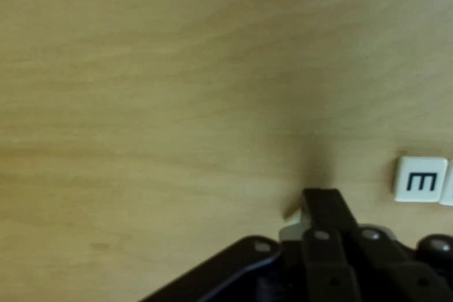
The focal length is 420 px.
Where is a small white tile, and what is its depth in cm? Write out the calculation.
Pixel: (420, 170)
Opposite edges: (396, 178), (443, 180)
Size in the image = sqrt((443 - 396)^2 + (180 - 178)^2) = 47 px
Real size: about 1.9 cm
Distance = focal length * real size / size in the image = 420 * 1.9 / 47 = 17.0 cm
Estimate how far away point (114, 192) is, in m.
0.171
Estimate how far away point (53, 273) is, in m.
0.186
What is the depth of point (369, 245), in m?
0.123
